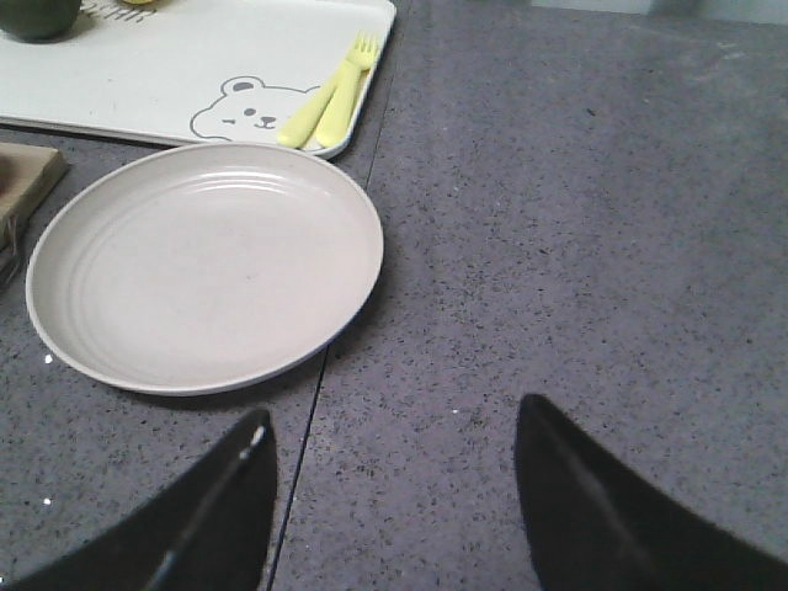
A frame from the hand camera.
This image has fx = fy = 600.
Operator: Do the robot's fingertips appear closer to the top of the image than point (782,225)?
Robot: no
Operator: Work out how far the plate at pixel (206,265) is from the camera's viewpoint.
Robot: about 14.8 inches
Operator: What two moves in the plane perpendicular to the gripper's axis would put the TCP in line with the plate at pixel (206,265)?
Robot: 4.6 inches left and 2.0 inches down
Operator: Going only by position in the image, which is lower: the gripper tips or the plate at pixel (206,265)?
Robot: the gripper tips
